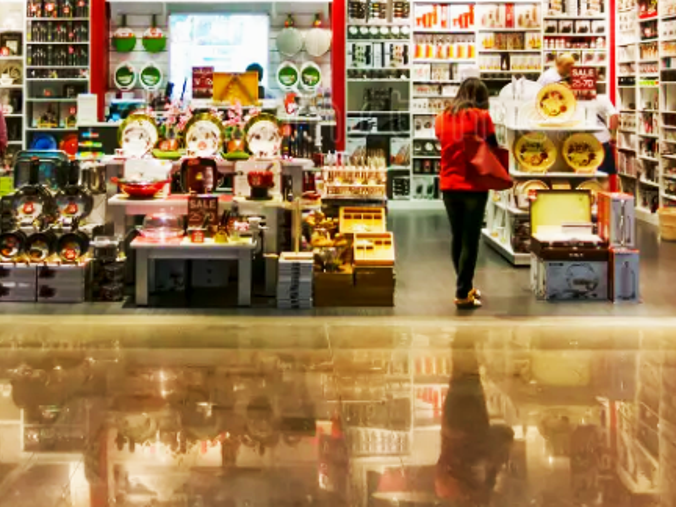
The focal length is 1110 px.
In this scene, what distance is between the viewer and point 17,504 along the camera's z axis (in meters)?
3.83

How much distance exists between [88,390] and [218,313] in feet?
7.01

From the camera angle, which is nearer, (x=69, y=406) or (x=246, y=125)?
(x=69, y=406)

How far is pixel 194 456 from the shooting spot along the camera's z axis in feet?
14.3

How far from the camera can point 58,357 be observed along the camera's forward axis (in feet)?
20.0

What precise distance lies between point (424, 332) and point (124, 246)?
2666 mm

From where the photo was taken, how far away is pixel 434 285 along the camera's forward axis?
872 cm

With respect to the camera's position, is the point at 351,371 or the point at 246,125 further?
the point at 246,125

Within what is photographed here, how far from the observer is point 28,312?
24.5 ft

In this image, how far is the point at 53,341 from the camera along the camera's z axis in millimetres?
6527

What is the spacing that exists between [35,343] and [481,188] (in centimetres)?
313

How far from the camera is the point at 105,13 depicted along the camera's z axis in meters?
13.7

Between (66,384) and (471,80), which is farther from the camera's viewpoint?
(471,80)

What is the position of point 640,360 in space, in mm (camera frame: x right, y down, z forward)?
(1659, 587, 6061)

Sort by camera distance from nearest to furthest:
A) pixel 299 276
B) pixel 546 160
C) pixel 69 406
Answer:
1. pixel 69 406
2. pixel 299 276
3. pixel 546 160

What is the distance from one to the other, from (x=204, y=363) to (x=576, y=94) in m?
5.13

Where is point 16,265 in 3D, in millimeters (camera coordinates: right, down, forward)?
(-2255, 82, 7829)

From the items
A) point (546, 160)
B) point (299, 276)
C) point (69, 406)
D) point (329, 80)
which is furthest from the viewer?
point (329, 80)

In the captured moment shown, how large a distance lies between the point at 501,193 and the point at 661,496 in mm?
6930

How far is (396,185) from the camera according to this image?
1510 cm

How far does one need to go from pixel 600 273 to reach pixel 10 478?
16.5 feet

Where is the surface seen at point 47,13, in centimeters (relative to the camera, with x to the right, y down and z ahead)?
(-387, -320, 1487)

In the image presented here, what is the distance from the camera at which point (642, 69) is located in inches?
537
